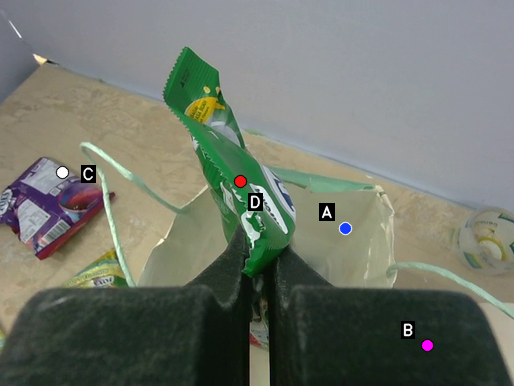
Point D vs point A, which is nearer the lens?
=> point D
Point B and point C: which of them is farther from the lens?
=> point C
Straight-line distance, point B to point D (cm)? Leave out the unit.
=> 8.0
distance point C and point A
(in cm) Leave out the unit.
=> 45.5
